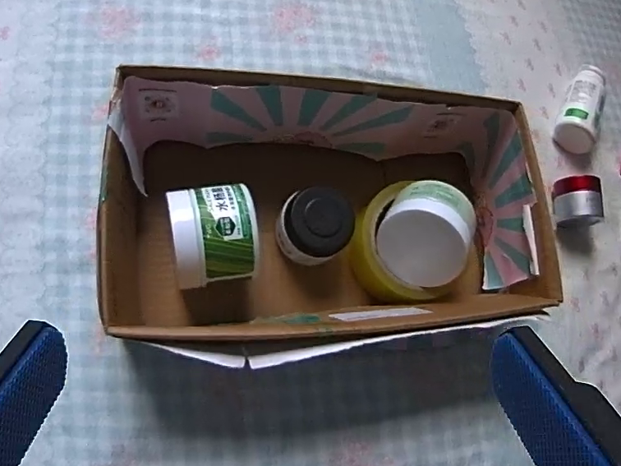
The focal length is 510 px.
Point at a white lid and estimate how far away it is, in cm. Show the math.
Location: (424, 239)
Endpoints: (380, 222), (466, 261)
Size in pixels = sqrt((466 - 380)**2 + (261 - 222)**2) = 94 px
Actual size ~ 6.7 cm
Distance = focal length * actual size / size in pixels = 510 * 6.7 / 94 = 36.4 cm
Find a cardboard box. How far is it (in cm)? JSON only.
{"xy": [273, 135], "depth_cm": 39.4}
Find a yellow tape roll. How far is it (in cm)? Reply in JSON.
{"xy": [369, 272], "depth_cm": 36.4}
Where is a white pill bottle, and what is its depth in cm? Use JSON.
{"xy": [583, 105], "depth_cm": 45.9}
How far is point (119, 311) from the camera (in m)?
0.278
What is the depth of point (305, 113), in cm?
36.8
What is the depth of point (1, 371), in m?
0.087
